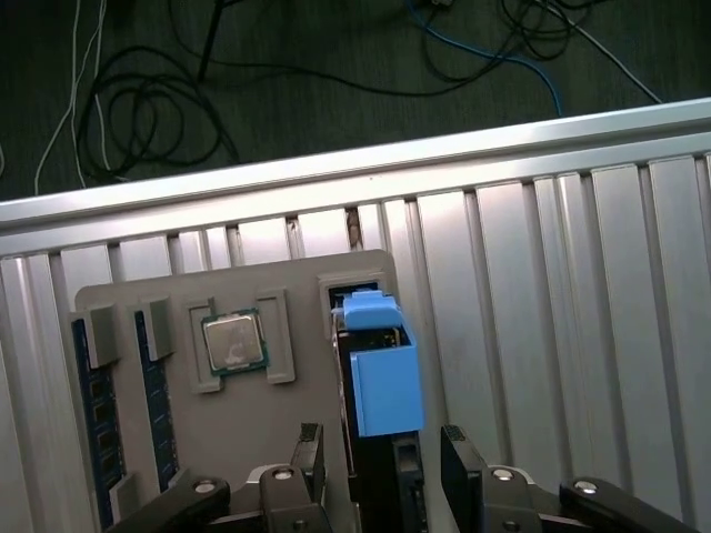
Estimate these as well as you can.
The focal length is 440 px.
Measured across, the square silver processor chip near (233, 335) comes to 3 cm.
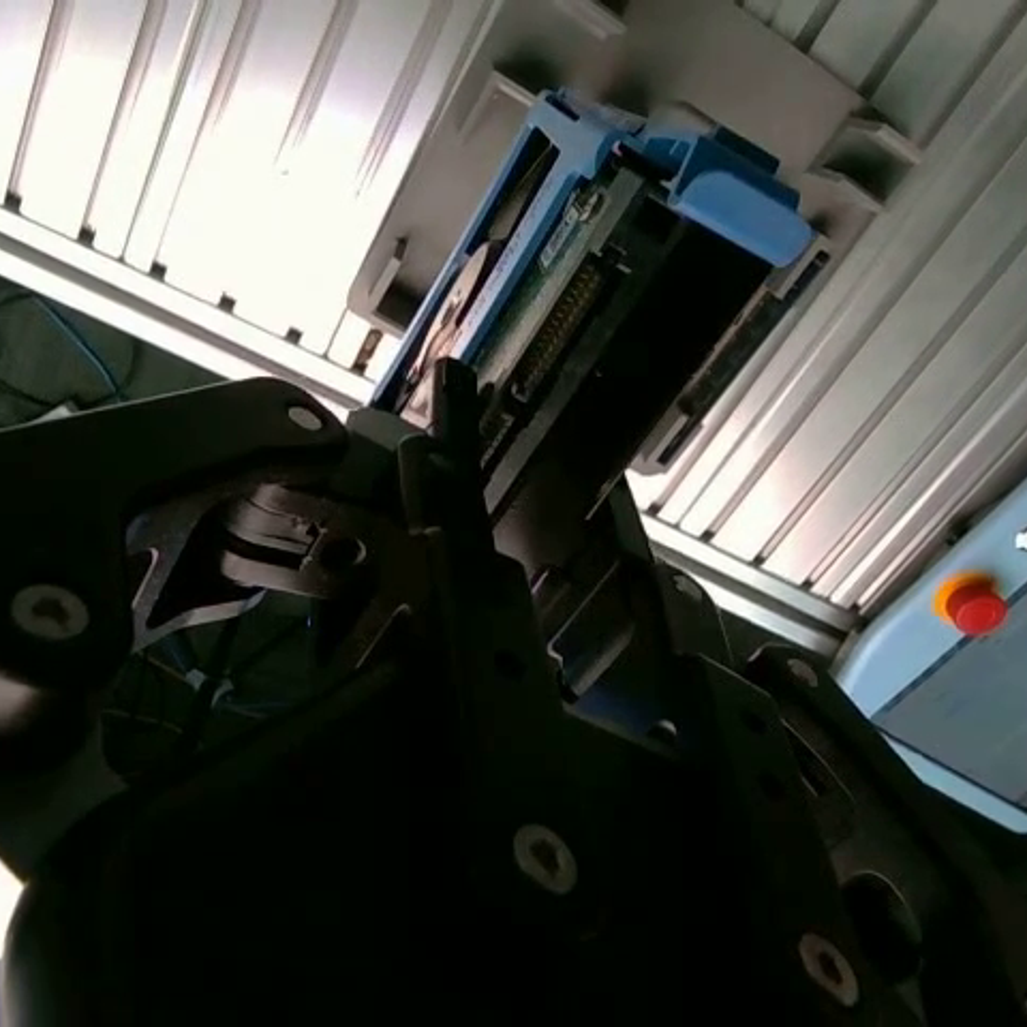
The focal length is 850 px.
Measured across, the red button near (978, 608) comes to 3 cm.
